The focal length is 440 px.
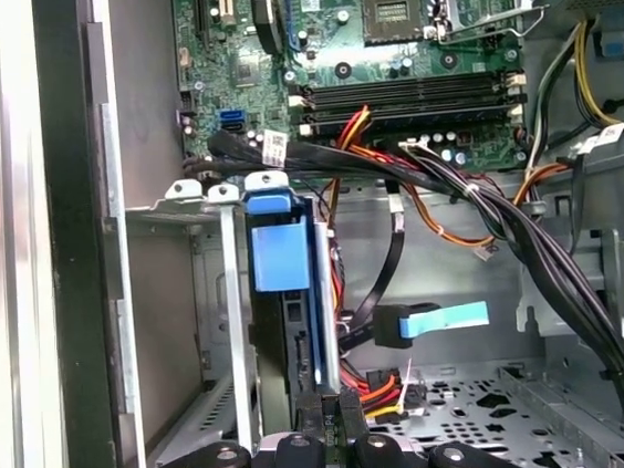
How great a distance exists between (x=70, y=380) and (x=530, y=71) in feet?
1.118

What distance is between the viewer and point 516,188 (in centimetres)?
31.1

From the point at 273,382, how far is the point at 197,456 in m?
0.081

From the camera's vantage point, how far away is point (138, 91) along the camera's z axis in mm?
252

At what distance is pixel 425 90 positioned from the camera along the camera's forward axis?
307 millimetres

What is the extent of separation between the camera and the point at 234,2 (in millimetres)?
308

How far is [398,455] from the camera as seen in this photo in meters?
0.103

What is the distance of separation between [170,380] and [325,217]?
13.4 centimetres

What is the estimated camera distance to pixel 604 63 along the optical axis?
318 millimetres

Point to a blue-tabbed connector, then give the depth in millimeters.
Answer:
[437, 321], 151 millimeters

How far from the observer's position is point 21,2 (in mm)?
343

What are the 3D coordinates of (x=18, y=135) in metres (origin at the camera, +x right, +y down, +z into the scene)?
(-0.234, -0.078, 0.342)

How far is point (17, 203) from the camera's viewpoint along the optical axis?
0.341 meters

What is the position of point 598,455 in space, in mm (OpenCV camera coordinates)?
(129, 100, 198)

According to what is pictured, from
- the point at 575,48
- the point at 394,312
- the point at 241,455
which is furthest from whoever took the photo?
the point at 575,48

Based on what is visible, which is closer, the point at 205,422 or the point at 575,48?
the point at 205,422

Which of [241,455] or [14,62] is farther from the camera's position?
[14,62]

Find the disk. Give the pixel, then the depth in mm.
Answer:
(279, 247), 175 mm

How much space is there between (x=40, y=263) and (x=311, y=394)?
290 mm
